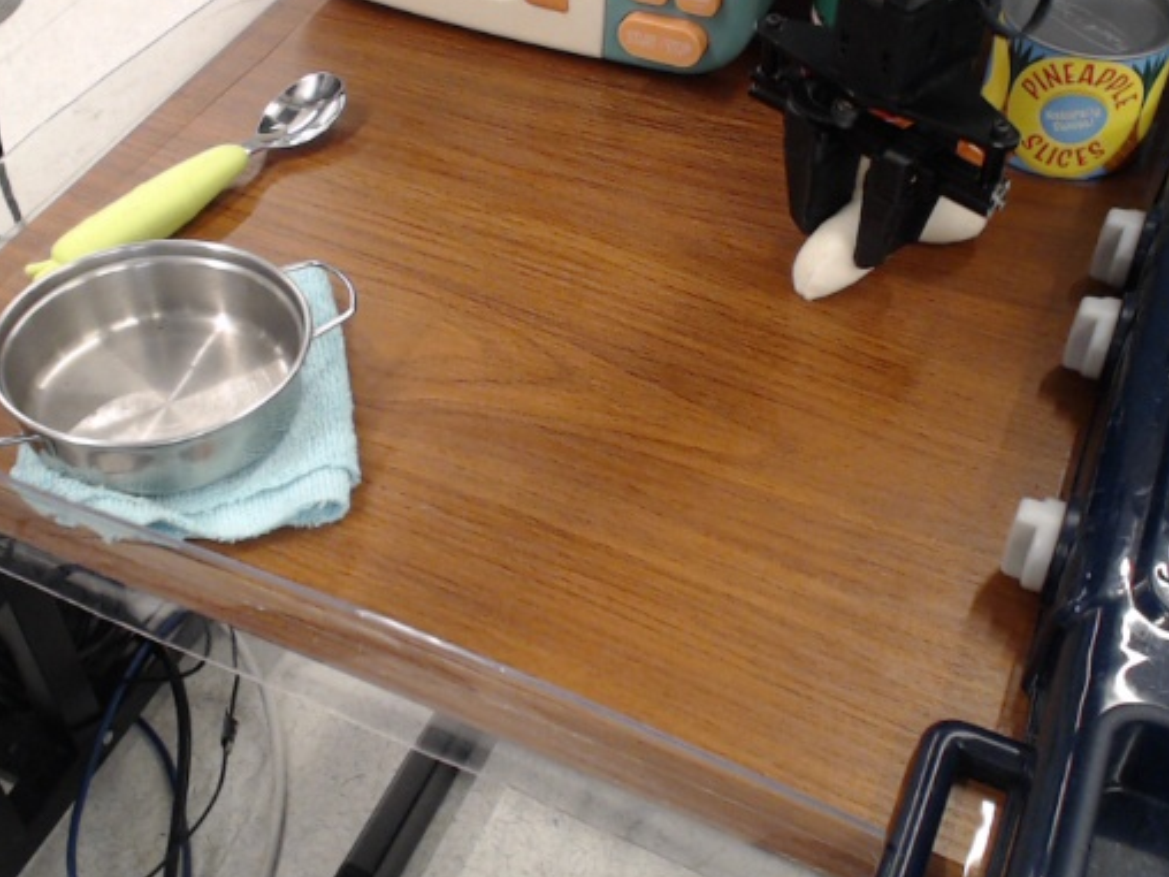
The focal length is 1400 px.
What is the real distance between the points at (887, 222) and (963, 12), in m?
0.070
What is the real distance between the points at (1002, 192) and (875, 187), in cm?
4.0
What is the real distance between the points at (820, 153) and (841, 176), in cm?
2.2
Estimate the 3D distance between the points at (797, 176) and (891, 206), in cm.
4.1
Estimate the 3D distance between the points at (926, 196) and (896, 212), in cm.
1.2
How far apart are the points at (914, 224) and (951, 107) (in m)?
0.057
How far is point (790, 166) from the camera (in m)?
0.487
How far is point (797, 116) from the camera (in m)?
0.471
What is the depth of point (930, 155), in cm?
44.8
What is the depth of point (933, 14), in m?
0.428
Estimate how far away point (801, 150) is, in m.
0.478
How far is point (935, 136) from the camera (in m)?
0.447
